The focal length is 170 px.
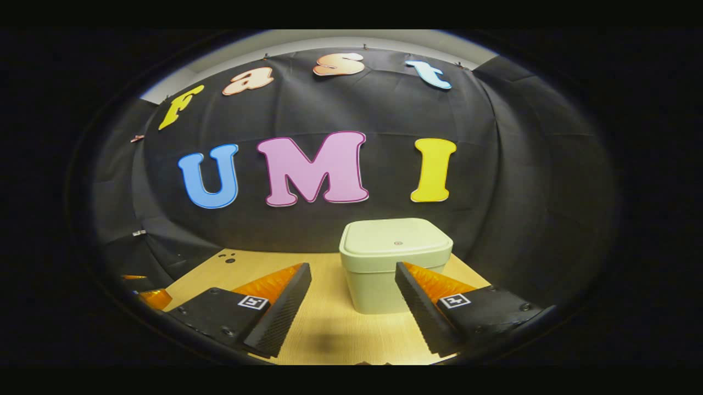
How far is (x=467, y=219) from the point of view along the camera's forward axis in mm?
621

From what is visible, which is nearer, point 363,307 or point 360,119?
point 363,307

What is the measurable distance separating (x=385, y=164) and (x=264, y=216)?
50.1 centimetres

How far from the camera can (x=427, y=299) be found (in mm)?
79

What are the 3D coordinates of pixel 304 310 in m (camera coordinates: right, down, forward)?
(-0.139, 0.333, 0.385)

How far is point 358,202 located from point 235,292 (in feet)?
1.72

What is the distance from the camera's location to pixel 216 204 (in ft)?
1.75

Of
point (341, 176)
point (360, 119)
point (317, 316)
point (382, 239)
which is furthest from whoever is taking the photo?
point (341, 176)

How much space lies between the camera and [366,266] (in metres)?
0.26

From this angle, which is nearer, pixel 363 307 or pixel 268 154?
pixel 363 307

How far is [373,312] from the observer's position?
1.159 feet

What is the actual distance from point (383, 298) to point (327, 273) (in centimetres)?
33.4

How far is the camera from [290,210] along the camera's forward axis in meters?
0.58

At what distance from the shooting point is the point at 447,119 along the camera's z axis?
0.43 metres

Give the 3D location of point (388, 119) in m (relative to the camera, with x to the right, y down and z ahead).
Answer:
(0.115, -0.331, 0.441)

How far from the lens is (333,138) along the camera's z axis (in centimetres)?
46.6

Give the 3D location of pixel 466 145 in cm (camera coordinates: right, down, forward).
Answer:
(44.7, -29.2, 47.3)

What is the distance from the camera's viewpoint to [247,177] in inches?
19.65

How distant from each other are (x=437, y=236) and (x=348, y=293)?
358mm

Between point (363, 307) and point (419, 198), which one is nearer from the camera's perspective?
point (363, 307)

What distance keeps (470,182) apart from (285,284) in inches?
28.77

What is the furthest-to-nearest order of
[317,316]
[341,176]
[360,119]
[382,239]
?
[341,176]
[360,119]
[317,316]
[382,239]

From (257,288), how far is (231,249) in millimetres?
911
